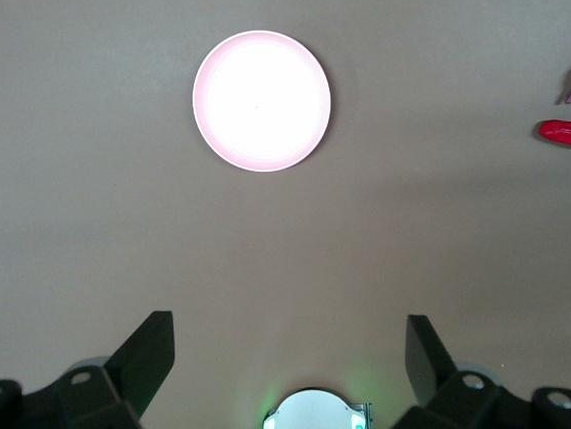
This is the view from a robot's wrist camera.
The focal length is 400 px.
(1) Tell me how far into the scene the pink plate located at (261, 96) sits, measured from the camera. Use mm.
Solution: I'd estimate 579 mm.
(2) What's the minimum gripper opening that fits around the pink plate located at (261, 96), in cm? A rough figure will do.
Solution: Something like 20 cm.
